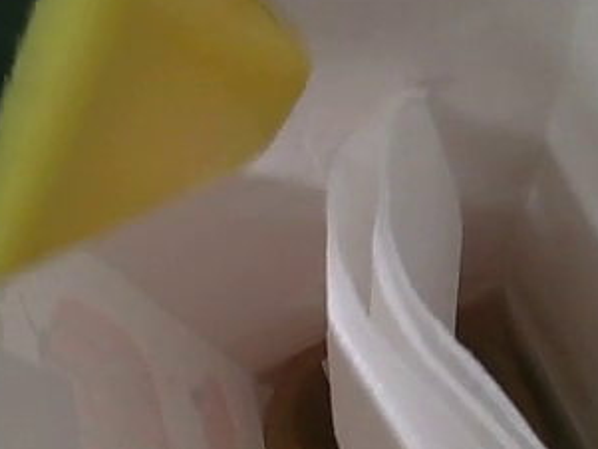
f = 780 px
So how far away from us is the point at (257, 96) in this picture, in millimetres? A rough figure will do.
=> Roughly 80 mm
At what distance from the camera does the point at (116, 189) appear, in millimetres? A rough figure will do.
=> Roughly 73 mm
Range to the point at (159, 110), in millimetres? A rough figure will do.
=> Roughly 70 mm
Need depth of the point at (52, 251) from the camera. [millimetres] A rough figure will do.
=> Roughly 73 mm
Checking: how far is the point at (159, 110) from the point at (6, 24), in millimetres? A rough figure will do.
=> Roughly 16 mm
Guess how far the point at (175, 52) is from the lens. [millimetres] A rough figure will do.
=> Roughly 65 mm
